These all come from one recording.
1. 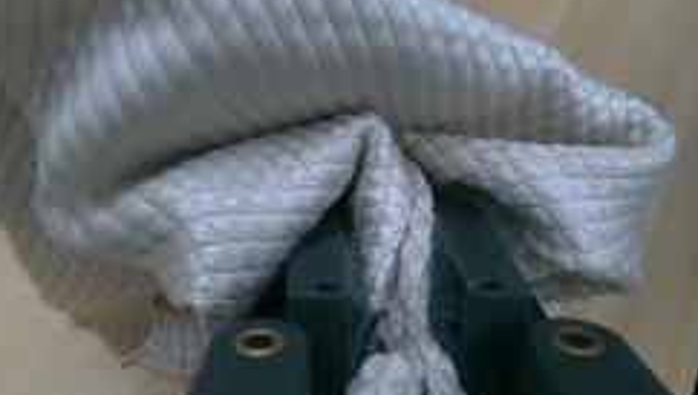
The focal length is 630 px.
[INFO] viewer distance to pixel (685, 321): 20.0 centimeters.
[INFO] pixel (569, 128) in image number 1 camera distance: 9.3 centimeters.
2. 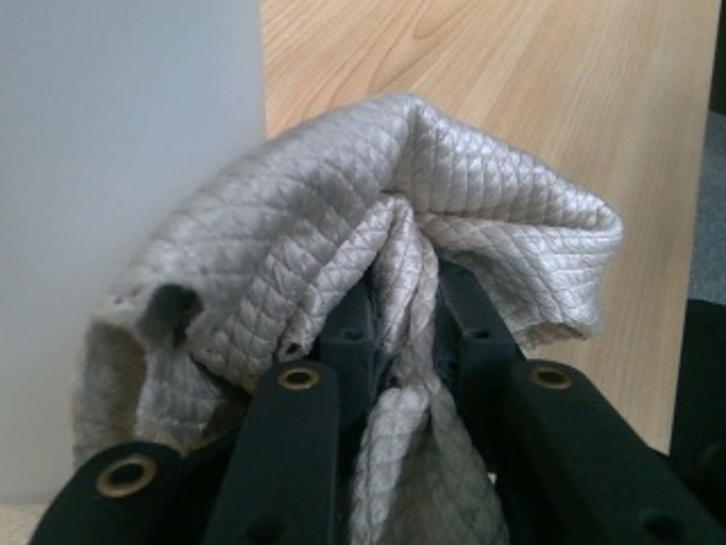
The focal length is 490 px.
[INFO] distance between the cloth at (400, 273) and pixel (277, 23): 18.3 centimeters.
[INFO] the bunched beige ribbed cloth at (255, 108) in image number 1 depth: 8.6 centimeters.
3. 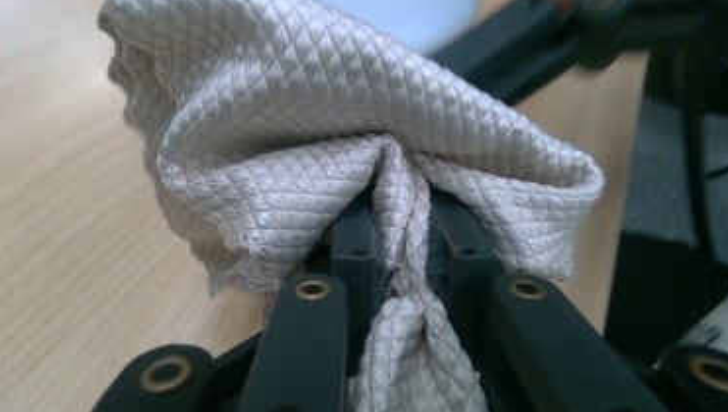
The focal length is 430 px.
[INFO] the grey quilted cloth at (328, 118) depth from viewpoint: 8.6 centimeters.
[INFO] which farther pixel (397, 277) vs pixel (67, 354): Pixel (67, 354).
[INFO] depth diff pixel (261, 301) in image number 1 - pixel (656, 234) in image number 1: -13.2 centimeters.
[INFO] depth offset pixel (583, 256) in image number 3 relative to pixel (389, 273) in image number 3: 13.2 centimeters.
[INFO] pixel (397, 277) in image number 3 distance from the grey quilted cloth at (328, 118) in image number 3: 3.5 centimeters.
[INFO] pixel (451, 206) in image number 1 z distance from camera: 9.6 centimeters.
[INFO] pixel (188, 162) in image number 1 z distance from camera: 8.9 centimeters.
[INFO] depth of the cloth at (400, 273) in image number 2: 8.9 centimeters.
